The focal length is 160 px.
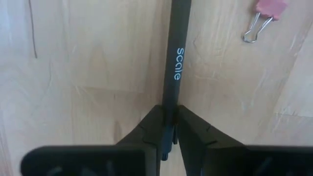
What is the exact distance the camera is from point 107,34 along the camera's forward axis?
9.6 centimetres

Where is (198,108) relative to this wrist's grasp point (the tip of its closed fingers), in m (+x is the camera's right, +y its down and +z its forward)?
(0.019, -0.004, 0.001)

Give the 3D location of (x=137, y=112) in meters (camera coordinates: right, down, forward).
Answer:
(-0.013, 0.017, 0.111)

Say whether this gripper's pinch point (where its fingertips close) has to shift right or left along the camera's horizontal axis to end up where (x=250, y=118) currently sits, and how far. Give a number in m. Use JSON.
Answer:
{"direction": "right", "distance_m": 0.058}

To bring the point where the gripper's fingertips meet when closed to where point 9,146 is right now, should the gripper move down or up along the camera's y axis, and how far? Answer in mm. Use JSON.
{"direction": "down", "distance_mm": 26}

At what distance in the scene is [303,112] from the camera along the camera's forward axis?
11.6 centimetres

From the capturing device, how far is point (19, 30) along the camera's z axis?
0.303 ft

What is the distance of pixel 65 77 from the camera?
0.10m

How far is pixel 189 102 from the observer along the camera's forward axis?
0.354 ft

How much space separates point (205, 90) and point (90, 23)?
0.08 m

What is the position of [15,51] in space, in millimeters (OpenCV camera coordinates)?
(-85, -22, 96)

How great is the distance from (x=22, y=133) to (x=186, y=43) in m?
0.13

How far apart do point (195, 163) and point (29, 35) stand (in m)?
0.12

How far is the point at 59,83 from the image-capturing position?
0.10m

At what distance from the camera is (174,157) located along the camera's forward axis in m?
0.12

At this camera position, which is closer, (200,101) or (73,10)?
(73,10)

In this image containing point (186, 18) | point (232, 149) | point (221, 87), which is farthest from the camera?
point (221, 87)

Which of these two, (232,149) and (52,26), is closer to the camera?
(232,149)

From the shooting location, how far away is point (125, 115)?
0.371 ft

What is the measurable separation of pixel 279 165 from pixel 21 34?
0.13m

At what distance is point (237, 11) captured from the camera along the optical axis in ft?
0.30

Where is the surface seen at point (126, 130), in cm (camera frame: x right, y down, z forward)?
(-2.1, 3.2, 11.7)

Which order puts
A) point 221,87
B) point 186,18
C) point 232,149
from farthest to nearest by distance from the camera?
point 221,87
point 186,18
point 232,149

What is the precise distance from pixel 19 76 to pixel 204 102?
0.408 ft

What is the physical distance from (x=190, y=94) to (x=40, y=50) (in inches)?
3.91

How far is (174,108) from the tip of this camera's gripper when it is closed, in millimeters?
13

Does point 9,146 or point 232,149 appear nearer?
point 232,149
